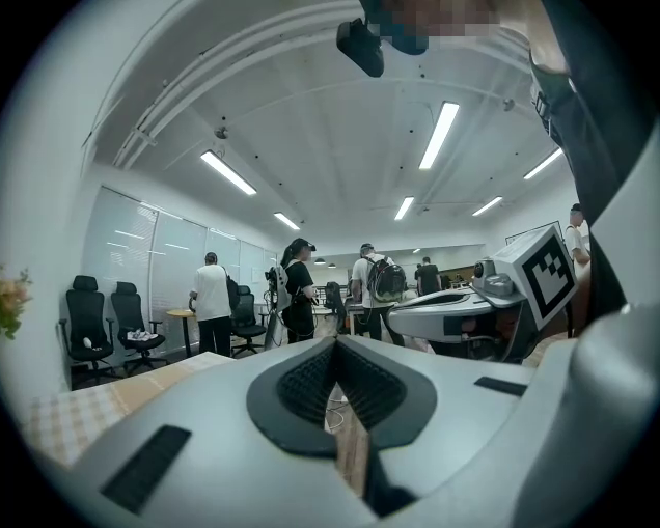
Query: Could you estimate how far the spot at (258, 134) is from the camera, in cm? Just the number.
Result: 204.1
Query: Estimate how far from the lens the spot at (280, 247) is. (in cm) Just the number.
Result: 545.6
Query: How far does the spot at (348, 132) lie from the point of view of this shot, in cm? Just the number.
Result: 219.3
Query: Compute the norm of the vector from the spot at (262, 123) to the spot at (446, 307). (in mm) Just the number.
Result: 3057
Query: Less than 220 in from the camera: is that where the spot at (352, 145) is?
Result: Yes.
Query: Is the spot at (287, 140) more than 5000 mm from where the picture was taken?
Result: No.
